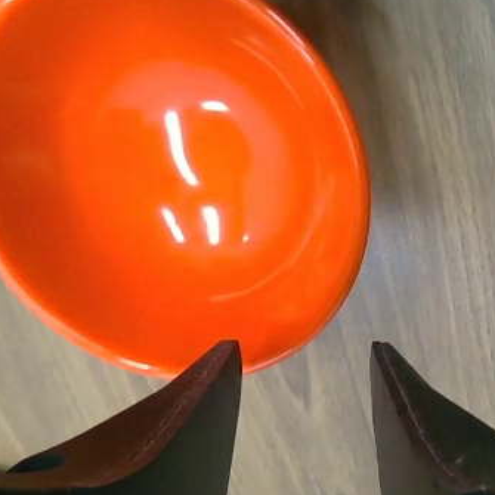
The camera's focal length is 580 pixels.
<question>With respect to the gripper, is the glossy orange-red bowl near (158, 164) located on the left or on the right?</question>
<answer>Left</answer>
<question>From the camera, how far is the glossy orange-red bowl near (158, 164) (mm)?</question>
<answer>About 184 mm</answer>
